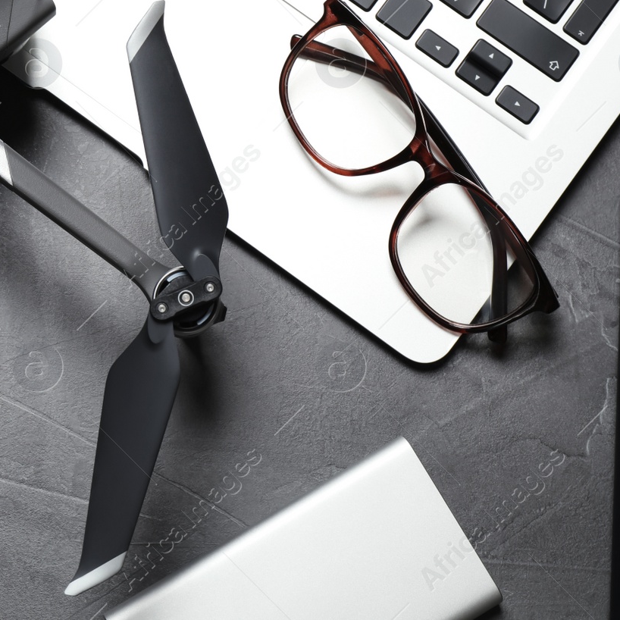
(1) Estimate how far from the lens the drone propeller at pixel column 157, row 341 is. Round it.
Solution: 41 centimetres from the camera.
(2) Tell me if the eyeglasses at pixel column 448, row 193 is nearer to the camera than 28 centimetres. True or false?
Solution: false
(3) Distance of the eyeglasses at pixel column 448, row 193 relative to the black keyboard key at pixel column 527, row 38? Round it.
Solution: Around 7 centimetres, point to point.
